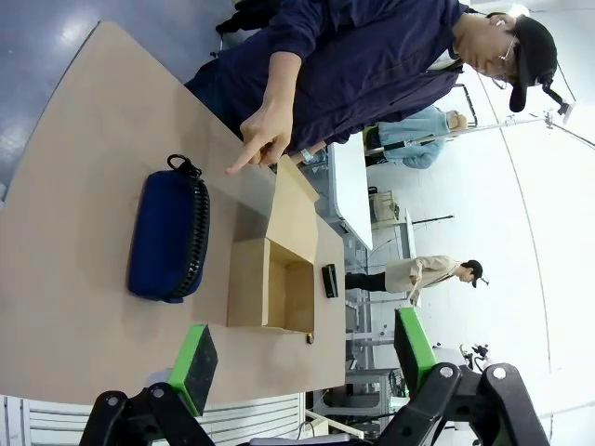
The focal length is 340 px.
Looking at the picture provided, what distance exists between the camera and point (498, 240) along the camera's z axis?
3873 mm

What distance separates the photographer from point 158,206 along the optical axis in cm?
48.0

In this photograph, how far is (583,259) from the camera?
3157 millimetres

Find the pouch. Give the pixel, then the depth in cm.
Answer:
[167,232], 46.2 cm

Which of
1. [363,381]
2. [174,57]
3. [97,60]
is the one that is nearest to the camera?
[97,60]

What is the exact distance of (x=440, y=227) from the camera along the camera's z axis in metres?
4.345

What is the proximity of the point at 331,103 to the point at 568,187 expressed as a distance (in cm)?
450.9

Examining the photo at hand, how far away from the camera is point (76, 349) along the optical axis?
35.1 centimetres

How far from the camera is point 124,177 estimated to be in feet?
1.544

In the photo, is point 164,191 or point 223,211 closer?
point 164,191

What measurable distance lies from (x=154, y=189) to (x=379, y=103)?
619mm

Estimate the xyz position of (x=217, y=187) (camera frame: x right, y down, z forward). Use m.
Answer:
(-0.167, -0.085, 0.684)

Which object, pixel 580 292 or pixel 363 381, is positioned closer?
pixel 363 381

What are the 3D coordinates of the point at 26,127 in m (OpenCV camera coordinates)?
(-1.025, -0.381, 0.937)

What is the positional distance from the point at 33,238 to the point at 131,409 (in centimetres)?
36.1

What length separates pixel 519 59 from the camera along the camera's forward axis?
1.986 feet

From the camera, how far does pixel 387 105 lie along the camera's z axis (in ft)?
2.779

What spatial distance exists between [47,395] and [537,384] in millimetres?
4493
